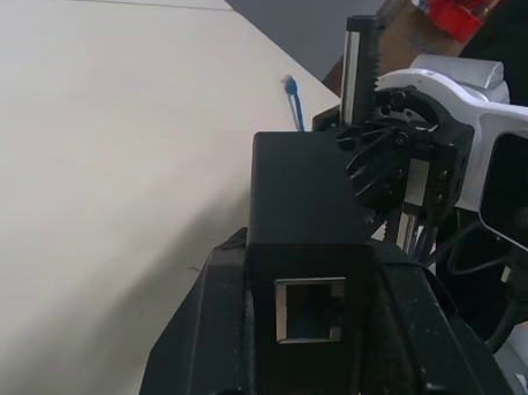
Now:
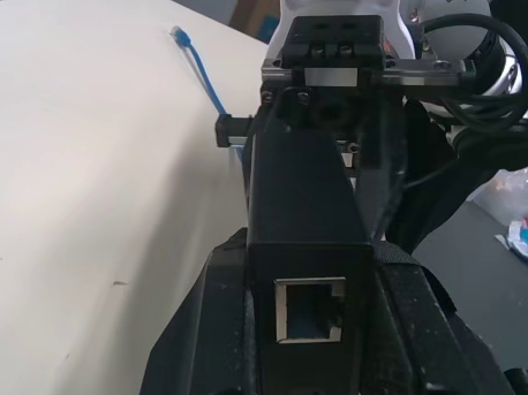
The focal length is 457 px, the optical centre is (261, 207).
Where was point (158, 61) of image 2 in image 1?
[264, 98]
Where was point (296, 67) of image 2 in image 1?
moved
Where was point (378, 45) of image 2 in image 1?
moved
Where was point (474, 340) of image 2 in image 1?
on the gripper
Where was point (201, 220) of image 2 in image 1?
hidden
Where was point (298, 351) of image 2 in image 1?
on the gripper
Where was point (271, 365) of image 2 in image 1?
on the gripper
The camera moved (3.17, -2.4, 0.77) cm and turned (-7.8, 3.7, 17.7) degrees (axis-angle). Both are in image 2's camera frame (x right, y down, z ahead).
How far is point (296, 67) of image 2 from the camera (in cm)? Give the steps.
Same point in image 1: it moved, so can't triangulate
Depth by eye ≈ 15.8 cm
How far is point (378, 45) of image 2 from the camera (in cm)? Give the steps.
Same point in image 1: it moved, so can't triangulate
Depth by eye ≈ 15.3 cm
